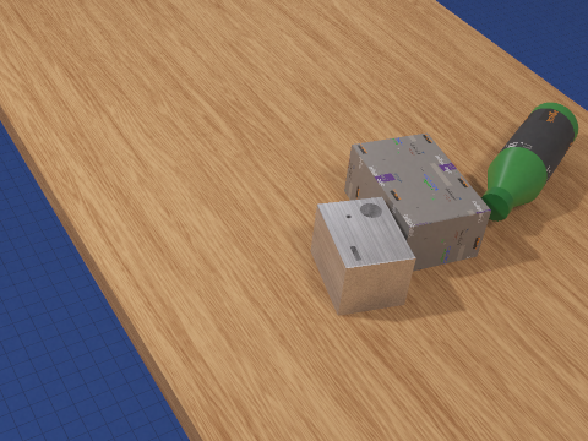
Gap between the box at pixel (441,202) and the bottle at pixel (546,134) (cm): 2.1
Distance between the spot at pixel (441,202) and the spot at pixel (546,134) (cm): 17.6
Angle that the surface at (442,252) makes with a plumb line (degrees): 0
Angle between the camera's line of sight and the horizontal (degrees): 41
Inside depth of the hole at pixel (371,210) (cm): 1.2
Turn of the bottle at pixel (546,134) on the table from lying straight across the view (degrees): 57
